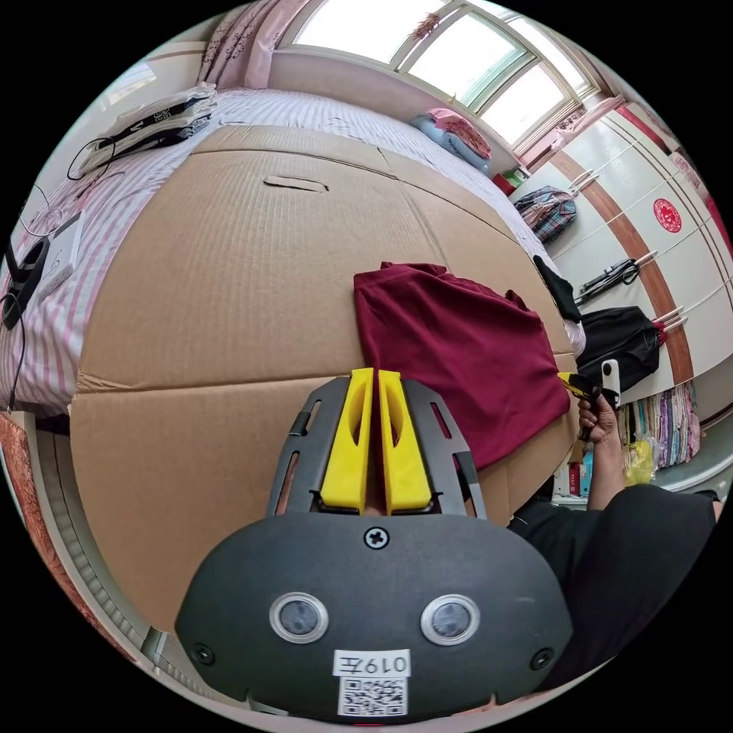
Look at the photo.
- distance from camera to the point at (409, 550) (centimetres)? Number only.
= 4.5
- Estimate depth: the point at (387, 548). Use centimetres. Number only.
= 4.6
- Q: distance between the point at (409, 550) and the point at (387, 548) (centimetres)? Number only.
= 0.6
